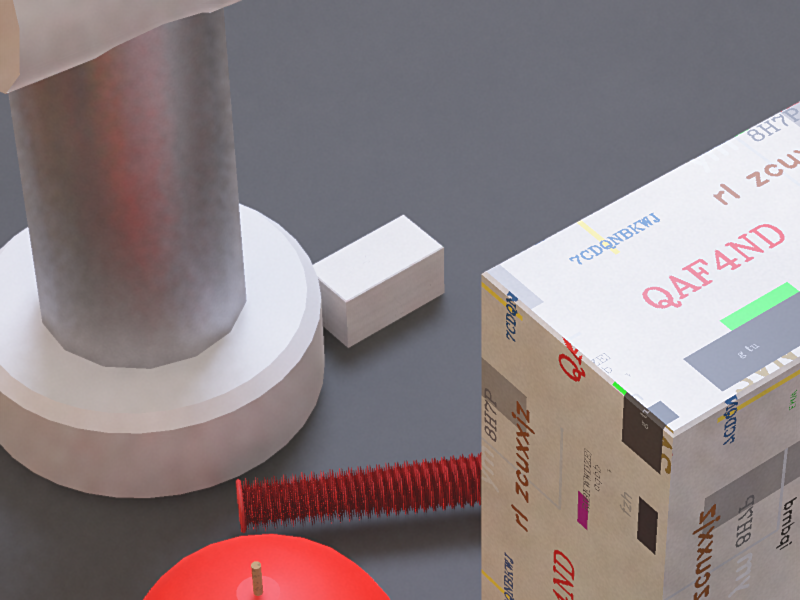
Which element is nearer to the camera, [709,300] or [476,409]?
[709,300]

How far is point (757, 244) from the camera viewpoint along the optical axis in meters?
0.588

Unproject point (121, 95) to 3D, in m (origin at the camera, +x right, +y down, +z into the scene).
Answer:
(-0.073, -0.054, 0.749)

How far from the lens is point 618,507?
1.905 ft

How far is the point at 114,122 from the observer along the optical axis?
2.480ft

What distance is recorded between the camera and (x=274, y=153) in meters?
0.942

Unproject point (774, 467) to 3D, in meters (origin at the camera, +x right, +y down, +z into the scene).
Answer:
(0.077, 0.034, 0.581)

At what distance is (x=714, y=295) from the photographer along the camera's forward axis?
22.73 inches

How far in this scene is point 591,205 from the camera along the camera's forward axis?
0.919 meters

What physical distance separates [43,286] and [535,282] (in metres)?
0.270

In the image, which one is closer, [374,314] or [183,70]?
[183,70]

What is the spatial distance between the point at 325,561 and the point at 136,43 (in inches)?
5.64

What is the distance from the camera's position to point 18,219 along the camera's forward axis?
3.019 ft

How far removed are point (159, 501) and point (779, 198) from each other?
28.6 cm

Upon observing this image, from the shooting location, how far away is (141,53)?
74.3cm

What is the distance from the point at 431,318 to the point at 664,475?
0.328 m

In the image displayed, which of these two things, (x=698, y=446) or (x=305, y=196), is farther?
(x=305, y=196)

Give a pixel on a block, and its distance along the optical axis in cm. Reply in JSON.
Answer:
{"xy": [379, 280], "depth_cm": 86.6}
